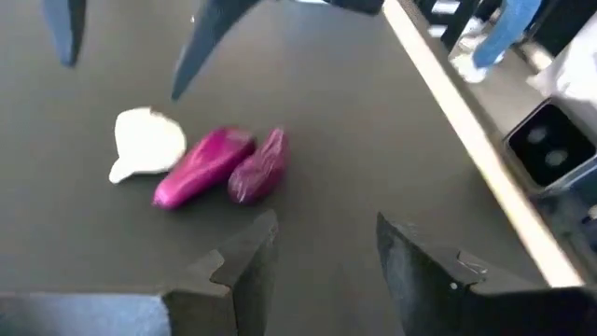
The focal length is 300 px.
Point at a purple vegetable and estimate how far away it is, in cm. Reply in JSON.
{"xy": [208, 163], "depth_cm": 15.0}
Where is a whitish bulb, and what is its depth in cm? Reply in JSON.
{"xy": [147, 133], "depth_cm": 15.2}
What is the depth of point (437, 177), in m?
0.195
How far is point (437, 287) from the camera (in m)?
0.066
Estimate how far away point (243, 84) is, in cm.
22.4
